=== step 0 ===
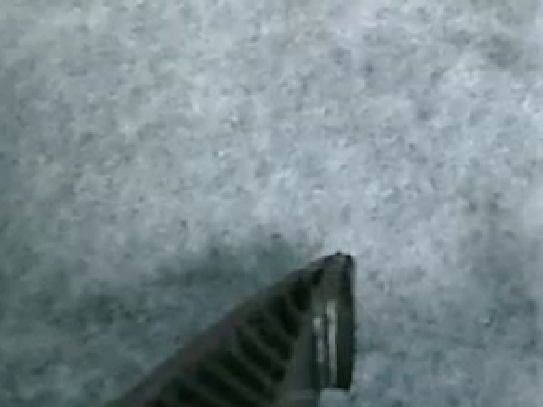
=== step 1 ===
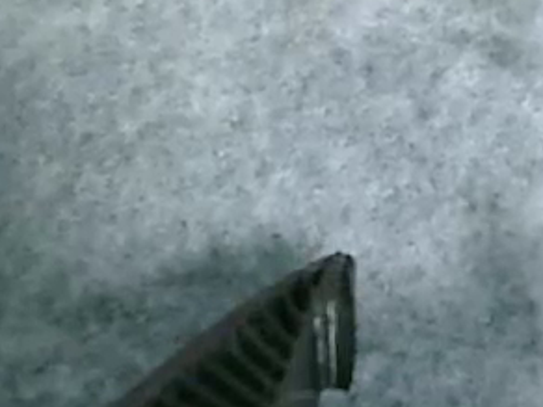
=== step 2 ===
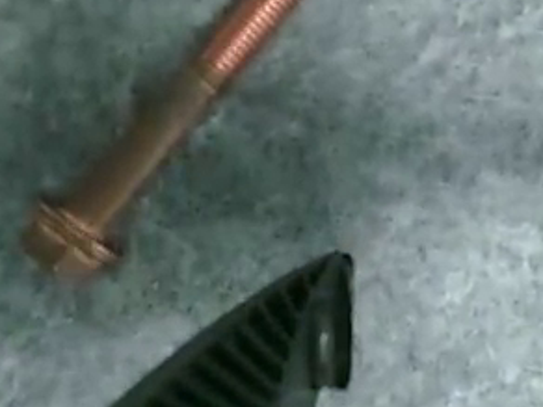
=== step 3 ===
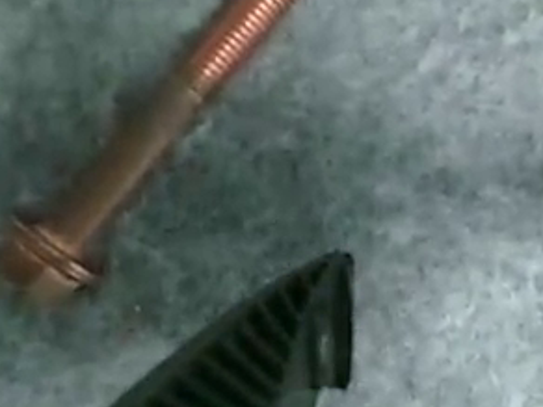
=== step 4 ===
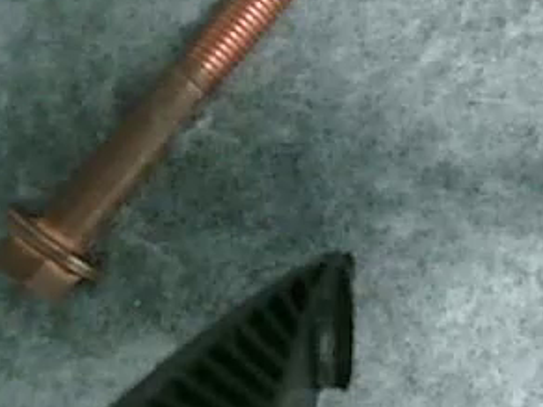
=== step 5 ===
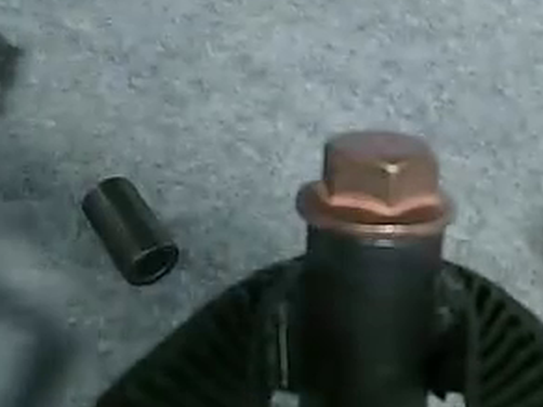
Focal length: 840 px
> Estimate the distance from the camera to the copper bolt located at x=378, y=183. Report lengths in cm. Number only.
10.3
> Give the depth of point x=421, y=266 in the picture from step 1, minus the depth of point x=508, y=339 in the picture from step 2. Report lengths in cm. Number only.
-2.3
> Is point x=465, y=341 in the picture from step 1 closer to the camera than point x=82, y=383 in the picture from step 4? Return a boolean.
True
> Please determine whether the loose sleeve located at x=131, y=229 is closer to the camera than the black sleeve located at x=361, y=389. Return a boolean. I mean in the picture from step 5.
False
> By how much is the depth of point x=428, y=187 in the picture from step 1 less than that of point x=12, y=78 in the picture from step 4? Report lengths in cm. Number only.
2.3
